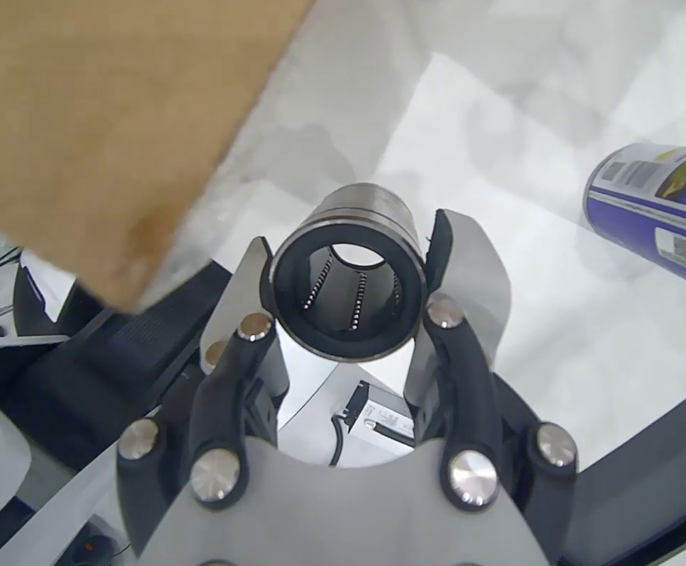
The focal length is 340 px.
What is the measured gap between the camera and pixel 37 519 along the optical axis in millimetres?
268

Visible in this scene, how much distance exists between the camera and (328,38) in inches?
7.64

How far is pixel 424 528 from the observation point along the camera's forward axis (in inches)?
2.22

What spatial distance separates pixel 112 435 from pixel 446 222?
605 millimetres

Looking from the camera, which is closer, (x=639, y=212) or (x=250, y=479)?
(x=250, y=479)

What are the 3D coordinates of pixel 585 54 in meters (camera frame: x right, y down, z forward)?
(0.147, -0.137, 0.175)

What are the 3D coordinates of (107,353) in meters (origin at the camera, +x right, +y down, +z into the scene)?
(-0.392, 0.116, 0.577)

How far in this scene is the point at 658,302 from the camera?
22.9 cm

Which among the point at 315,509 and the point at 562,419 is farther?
the point at 562,419

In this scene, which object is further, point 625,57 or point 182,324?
point 182,324

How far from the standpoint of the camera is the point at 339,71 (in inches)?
7.93

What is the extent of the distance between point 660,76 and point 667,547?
0.789m

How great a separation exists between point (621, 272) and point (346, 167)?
21.0cm

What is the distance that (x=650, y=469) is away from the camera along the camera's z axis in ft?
1.645

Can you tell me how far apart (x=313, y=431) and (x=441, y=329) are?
3.835ft

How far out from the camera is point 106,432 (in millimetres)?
517

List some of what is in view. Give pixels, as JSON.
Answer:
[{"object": "dark metal cylinder bearing", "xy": [348, 282]}]

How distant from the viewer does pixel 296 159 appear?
230mm
